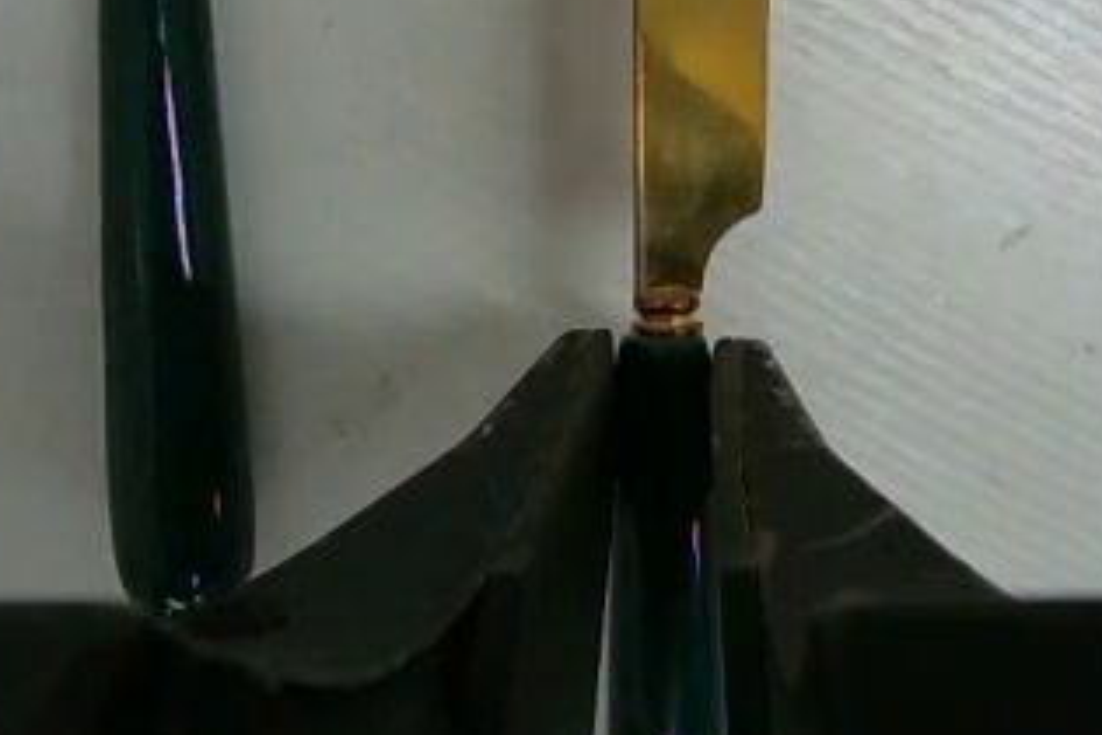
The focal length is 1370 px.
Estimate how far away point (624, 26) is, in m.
0.163
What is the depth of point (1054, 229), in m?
0.181
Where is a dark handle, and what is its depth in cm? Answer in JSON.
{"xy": [176, 397], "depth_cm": 14.7}
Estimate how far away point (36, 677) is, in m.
0.032
